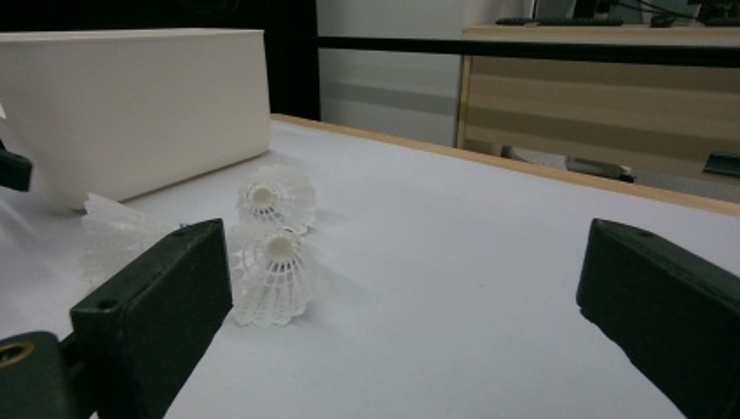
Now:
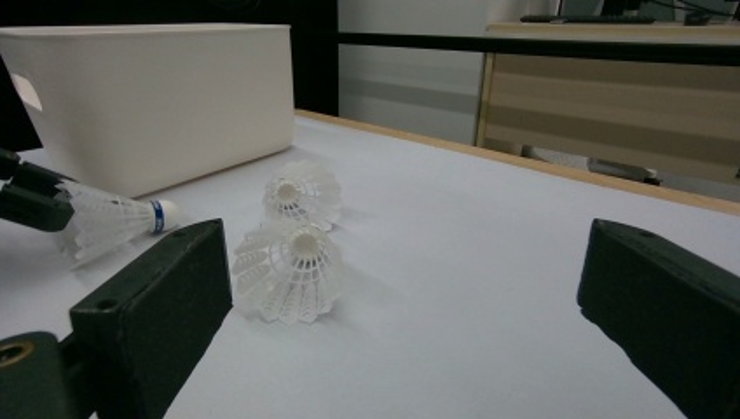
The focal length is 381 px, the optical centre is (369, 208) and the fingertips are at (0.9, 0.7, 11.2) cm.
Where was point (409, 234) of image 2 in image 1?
[385, 236]
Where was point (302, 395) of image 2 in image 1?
[275, 397]
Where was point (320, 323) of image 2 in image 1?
[294, 325]
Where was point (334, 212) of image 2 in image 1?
[309, 215]
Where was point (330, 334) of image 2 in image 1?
[305, 336]
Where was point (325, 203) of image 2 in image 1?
[300, 206]
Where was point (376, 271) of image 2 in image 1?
[351, 272]
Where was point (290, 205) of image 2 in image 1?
[266, 209]
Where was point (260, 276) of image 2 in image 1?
[234, 281]
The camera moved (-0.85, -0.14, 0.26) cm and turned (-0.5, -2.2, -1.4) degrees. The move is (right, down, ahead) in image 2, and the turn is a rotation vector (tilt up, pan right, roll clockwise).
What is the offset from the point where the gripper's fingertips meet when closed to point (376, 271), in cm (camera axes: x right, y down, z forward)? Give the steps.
In image 1: (351, 272)
Lens distortion: small
With the camera's turn undone = (351, 272) rotated by (0.5, 2.2, 1.4) degrees = (364, 268)
Parallax in x = 364 - 376 = -12 px
Pixels from centre = 364 - 369 = -5 px
Depth = (focal length × move right - pixels from centre × move ahead) / parallax = (381 × (-0.85) - (-5) × 0.26) / (-12) = (-323.85 - (-1.3)) / (-12) = -322.55 / (-12) = 26.9 cm
Right of the camera = (x - centre x) × depth / focal length = (376 - 369) × 26.9 / 381 = 0.5 cm
Down from the camera = (y - centre y) × depth / focal length = (271 - 208) × 26.9 / 381 = 4.4 cm
From the fingertips = (right, down, depth) - fingertips = (0.5, 4.4, 26.9) - (0.9, 0.7, 11.2) = (-0.4, 3.7, 15.7) cm
Is that point where the fingertips would close? no
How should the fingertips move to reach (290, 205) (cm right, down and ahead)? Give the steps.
In image 1: (266, 209)
Lens distortion: small
With the camera's turn undone = (266, 209) rotated by (0.5, 2.2, 1.4) degrees = (282, 203)
Parallax in x = 282 - 290 = -8 px, too small to triangulate
Depth by eye ≈ 33.7 cm
Right of the camera = (x - centre x) × depth / focal length = (290 - 369) × 33.7 / 381 = -7.0 cm
Down from the camera = (y - centre y) × depth / focal length = (205 - 208) × 33.7 / 381 = -0.3 cm
From the fingertips = (right, down, depth) - fingertips = (-7.0, -0.3, 33.7) - (0.9, 0.7, 11.2) = (-7.9, -1.0, 22.5) cm
Is that point where the fingertips would close? no
